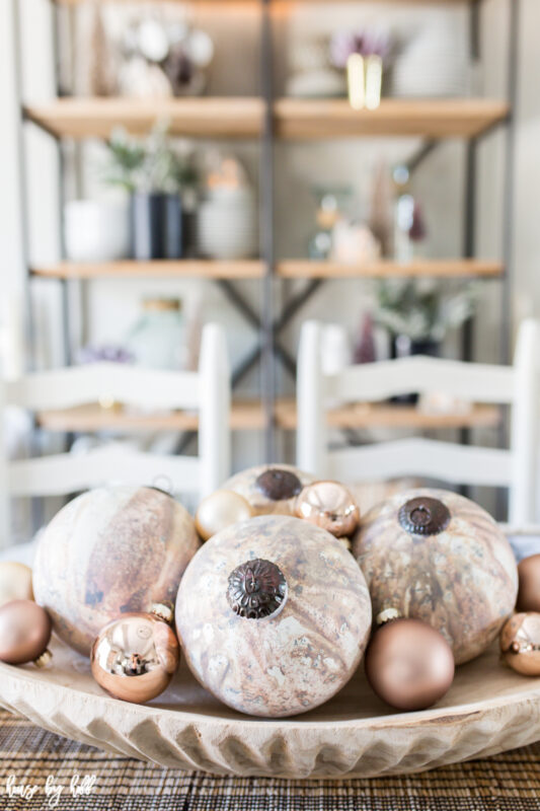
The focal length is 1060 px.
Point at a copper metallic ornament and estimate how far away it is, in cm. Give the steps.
Location: (409, 664)
Opposite edges: (385, 624), (433, 704)
Apparent span = sqrt((433 - 385)^2 + (704 - 624)^2) = 93 px
True span: about 5.9 cm
Distance = focal length * true span / apparent span = 1060 * 5.9 / 93 = 67.2 cm
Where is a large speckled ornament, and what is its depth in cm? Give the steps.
Location: (274, 616)
Opposite edges: (274, 515), (274, 716)
Apparent span = 716 - 515 = 201 px
True span: about 12.6 cm
Distance = focal length * true span / apparent span = 1060 * 12.6 / 201 = 66.4 cm
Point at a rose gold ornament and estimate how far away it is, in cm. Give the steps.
Location: (135, 657)
Opposite edges: (109, 692), (161, 606)
Apparent span = sqrt((161 - 109)^2 + (692 - 606)^2) = 100 px
True span: about 6.4 cm
Distance = focal length * true span / apparent span = 1060 * 6.4 / 100 = 67.8 cm
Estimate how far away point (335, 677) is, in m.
0.669
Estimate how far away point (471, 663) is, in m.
0.732
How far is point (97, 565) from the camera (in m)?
0.709
